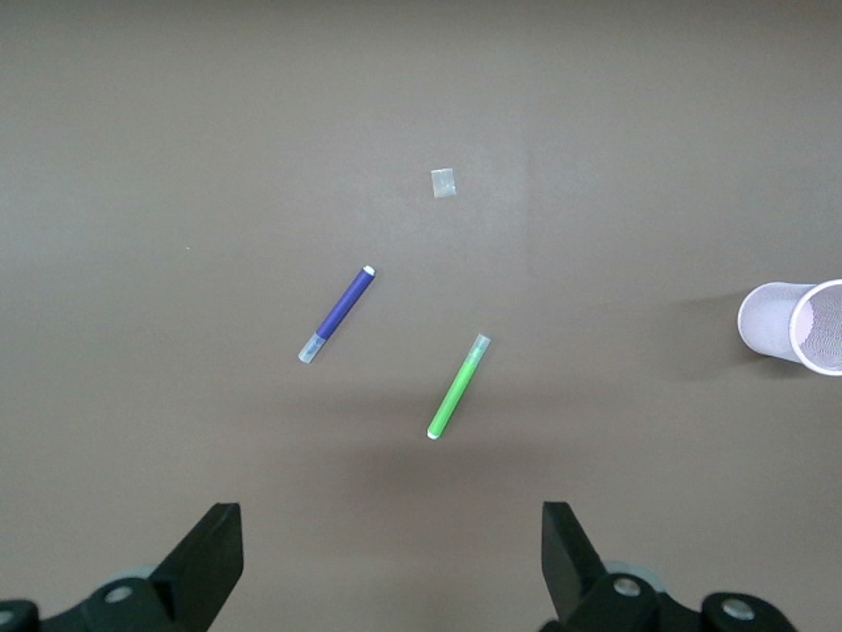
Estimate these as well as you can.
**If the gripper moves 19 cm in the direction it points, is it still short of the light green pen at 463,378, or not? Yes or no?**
Yes.

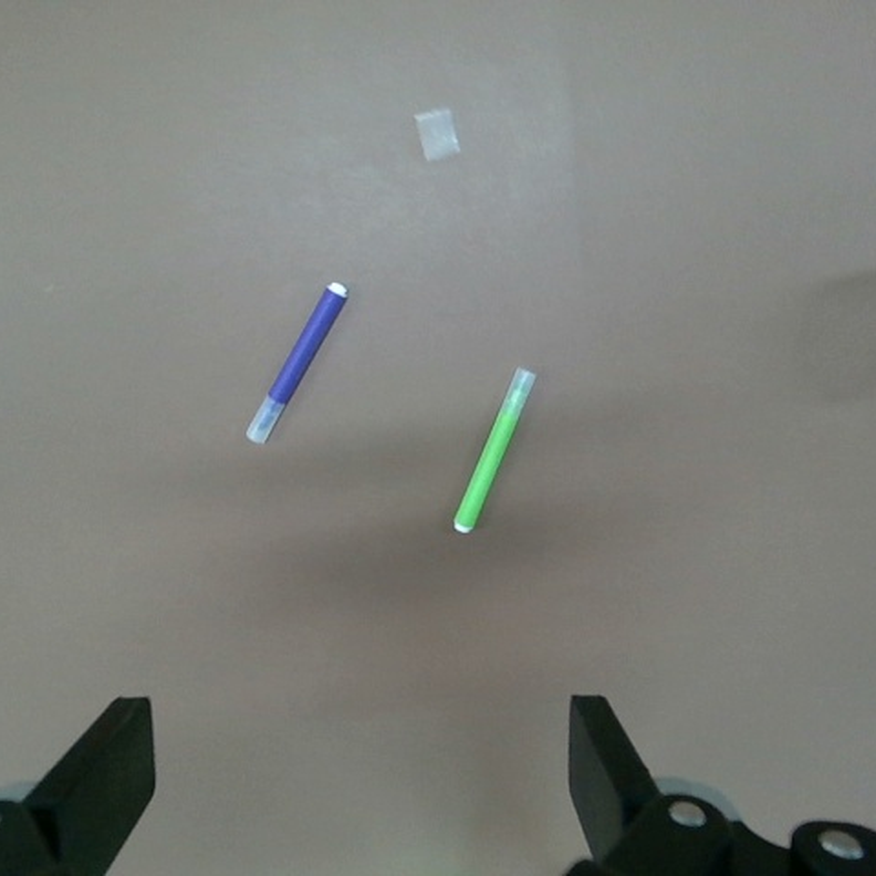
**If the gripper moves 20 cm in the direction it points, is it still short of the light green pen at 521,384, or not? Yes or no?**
Yes.

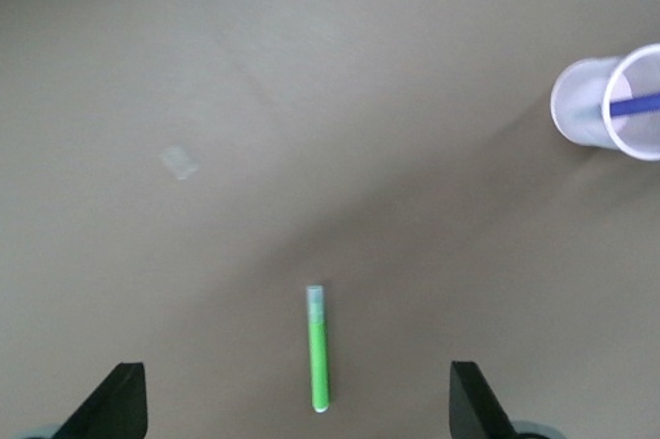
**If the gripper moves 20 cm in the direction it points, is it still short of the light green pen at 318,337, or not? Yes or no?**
Yes.

